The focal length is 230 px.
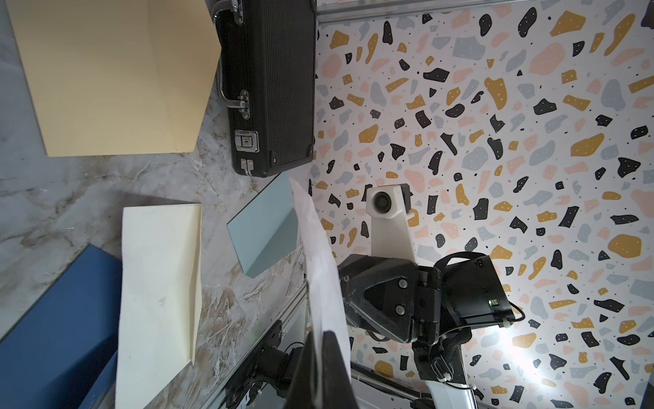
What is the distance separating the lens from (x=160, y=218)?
10.11 inches

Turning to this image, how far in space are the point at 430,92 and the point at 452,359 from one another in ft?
1.836

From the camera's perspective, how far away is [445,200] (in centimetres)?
63.2

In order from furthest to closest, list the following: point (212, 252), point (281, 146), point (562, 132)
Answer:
point (562, 132)
point (281, 146)
point (212, 252)

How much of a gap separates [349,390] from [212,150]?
0.328 meters

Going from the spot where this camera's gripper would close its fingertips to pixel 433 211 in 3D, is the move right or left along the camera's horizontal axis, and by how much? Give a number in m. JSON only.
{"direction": "right", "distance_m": 0.312}

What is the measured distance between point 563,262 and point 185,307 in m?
0.852

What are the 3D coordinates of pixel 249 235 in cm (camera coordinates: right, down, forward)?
(-13.8, 4.0, 42.9)

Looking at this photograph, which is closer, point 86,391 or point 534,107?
point 86,391

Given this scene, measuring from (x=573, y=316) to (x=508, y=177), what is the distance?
0.393m

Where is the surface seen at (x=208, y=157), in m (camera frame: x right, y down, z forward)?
(-0.158, -0.072, 0.315)

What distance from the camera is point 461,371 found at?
0.287m

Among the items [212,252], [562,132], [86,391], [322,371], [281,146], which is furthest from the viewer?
[562,132]

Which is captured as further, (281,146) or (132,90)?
(281,146)

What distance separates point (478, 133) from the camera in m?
0.578

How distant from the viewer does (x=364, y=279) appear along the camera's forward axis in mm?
180

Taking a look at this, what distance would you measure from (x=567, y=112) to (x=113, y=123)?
82.3 cm

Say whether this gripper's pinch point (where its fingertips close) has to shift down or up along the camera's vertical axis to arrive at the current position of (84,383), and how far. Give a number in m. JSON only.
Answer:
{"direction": "down", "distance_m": 0.102}

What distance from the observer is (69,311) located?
19.9cm

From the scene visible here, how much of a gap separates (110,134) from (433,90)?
64.5 cm

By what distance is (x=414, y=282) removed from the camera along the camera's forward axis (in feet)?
0.672

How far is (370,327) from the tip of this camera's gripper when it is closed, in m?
0.115

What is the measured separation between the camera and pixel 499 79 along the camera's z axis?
542 millimetres

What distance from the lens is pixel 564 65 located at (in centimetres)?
50.5

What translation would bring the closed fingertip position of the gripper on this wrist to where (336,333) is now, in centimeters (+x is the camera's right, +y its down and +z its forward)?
(0.6, -0.2, 0.4)

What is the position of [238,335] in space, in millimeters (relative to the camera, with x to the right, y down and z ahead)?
(-163, 222, 444)

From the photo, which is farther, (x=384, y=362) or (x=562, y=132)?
(x=384, y=362)
